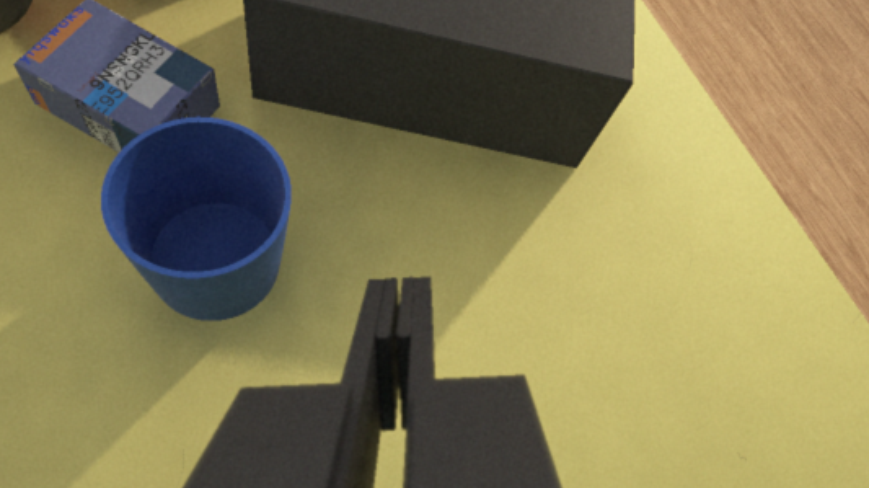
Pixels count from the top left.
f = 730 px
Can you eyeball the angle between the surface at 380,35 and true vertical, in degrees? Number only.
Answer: 1
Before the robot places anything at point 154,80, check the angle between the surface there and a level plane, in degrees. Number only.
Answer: 0
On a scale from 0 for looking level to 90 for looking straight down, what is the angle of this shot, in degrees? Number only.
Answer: 63
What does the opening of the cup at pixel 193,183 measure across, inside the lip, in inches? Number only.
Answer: 2
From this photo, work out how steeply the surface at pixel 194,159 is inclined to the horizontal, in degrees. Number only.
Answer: 85
